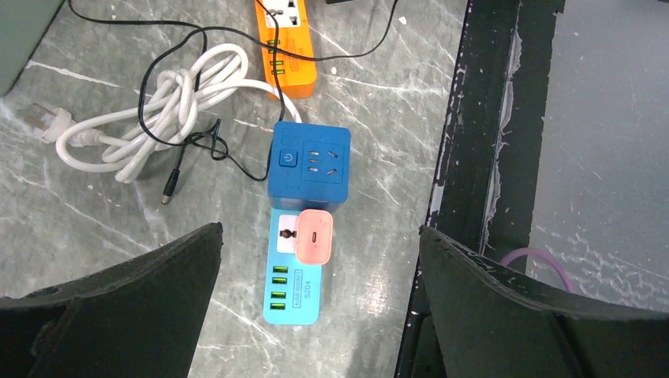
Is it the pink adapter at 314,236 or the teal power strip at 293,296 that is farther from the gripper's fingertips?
teal power strip
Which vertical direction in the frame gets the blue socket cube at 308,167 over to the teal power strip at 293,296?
down
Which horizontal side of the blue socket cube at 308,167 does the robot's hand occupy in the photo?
right
